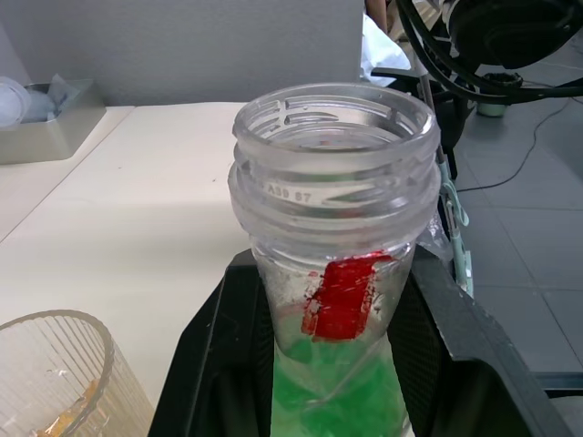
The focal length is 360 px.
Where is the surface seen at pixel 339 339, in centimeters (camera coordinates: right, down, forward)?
(0.9, 2.4, 6.9)

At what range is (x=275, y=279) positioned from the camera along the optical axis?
66 mm

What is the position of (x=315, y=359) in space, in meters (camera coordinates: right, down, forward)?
(0.005, 0.030, 0.076)

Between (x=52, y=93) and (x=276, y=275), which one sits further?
(x=52, y=93)

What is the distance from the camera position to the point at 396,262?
62 millimetres

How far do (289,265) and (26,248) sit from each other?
378 millimetres

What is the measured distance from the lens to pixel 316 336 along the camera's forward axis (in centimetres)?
6.9

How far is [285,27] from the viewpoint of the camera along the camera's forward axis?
58.8cm

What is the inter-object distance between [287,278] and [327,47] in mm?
625

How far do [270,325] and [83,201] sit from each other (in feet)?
1.312

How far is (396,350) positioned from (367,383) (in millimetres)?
15

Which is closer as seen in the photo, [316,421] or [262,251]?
[262,251]

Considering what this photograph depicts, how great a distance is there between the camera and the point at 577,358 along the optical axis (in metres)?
0.966

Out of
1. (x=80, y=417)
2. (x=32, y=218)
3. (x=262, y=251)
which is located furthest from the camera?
(x=32, y=218)

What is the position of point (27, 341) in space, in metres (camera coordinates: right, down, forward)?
(-0.118, 0.056, 0.158)

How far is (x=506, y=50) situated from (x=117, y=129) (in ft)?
1.748

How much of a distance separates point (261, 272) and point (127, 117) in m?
0.606

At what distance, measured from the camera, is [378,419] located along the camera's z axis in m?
0.091

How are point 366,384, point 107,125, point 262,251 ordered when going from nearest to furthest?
point 262,251 → point 366,384 → point 107,125

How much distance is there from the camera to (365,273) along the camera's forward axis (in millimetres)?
61

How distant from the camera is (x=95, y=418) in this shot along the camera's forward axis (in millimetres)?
126

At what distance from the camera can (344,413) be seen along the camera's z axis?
0.088 m

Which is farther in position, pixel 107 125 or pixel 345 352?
pixel 107 125
